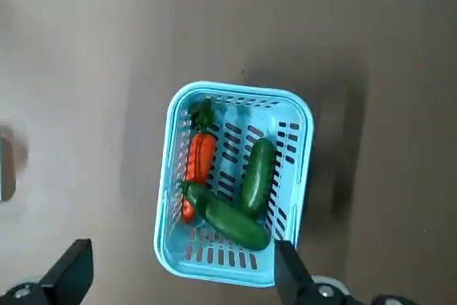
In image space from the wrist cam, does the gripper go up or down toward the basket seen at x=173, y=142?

Up

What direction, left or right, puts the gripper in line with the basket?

Left

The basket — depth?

Approx. 43.1 centimetres

